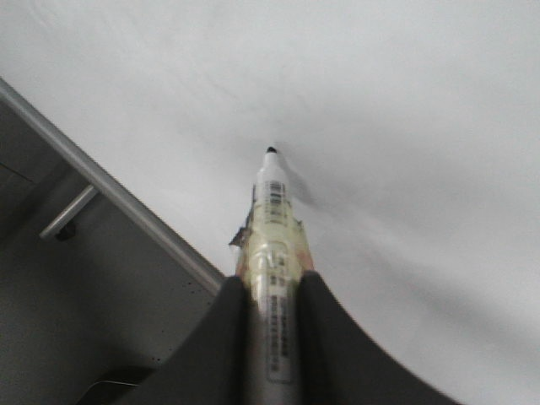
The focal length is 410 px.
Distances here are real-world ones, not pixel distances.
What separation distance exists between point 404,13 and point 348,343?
9.9 cm

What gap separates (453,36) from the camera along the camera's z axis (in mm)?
121

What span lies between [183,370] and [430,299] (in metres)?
0.125

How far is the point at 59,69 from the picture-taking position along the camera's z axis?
255mm

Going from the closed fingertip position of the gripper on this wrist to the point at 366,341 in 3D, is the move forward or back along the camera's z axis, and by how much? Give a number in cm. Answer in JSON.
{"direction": "back", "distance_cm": 3.7}

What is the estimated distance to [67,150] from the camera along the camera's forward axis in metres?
0.293

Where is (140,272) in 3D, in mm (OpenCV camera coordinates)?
(-378, 225, 1177)

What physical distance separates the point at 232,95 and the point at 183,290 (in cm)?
103.2

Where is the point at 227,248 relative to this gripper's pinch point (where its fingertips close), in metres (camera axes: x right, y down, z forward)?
(-0.027, 0.000, 0.120)

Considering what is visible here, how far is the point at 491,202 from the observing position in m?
0.136

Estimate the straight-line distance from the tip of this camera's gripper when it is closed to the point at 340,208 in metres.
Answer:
0.069

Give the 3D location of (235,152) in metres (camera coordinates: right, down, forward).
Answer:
(-0.018, -0.020, 0.198)

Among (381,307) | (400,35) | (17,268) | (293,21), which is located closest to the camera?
(400,35)

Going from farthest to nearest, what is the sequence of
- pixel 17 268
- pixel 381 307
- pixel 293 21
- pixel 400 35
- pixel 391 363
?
pixel 17 268
pixel 381 307
pixel 293 21
pixel 400 35
pixel 391 363

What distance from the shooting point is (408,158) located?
0.479 feet

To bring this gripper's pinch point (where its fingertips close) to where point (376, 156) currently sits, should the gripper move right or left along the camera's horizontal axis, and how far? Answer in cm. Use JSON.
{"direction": "right", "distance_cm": 3.8}

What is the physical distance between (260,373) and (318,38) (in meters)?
0.112

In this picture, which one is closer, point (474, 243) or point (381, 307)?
point (474, 243)

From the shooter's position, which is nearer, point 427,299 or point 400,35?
point 400,35

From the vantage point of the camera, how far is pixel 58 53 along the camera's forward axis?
0.815 ft

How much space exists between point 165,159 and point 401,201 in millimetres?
136

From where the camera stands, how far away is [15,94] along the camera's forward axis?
0.304 m

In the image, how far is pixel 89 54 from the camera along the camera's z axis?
0.231m

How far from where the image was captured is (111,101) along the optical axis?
23.9 cm

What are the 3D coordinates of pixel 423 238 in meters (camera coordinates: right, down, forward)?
(0.057, 0.017, 0.157)

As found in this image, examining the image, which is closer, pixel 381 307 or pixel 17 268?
pixel 381 307

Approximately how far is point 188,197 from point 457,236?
146 millimetres
